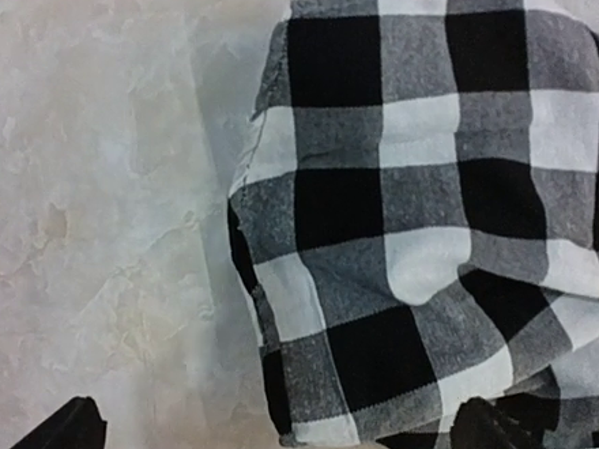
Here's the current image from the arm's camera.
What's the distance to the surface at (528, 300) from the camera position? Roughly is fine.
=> 206 millimeters
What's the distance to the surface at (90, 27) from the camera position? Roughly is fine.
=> 224 millimeters
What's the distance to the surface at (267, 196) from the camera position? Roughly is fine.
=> 212 millimeters
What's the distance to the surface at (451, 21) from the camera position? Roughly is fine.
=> 192 millimeters
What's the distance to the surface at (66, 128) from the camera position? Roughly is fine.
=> 229 millimeters
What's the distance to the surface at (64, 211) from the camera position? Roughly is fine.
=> 232 millimeters
